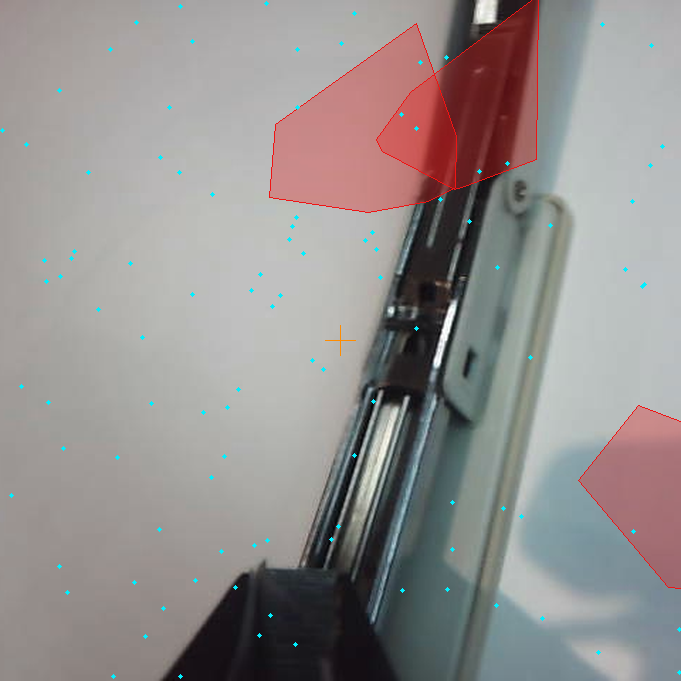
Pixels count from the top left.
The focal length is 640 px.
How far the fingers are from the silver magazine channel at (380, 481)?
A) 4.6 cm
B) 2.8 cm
B
